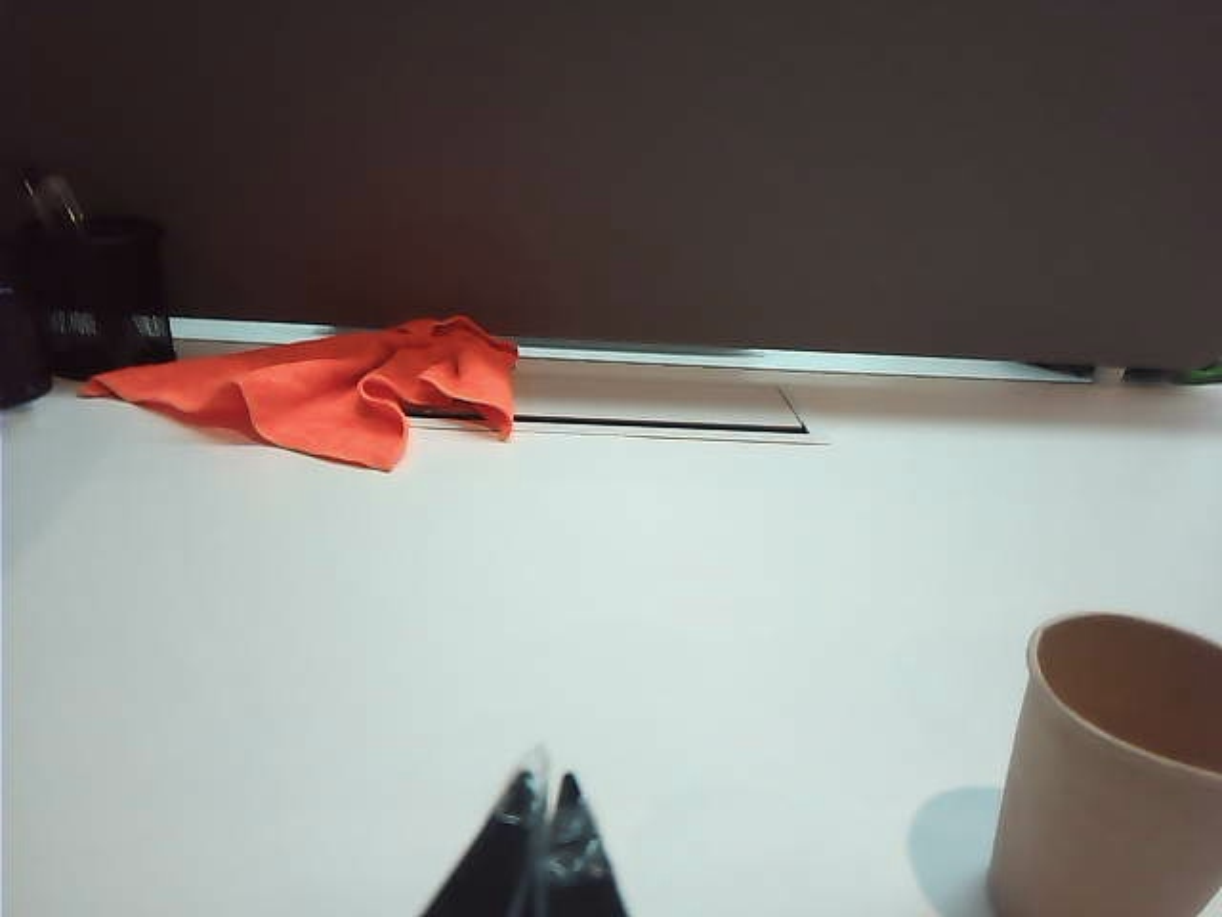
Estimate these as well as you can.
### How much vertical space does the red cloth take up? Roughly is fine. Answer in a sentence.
As it sits, the red cloth is 4 cm tall.

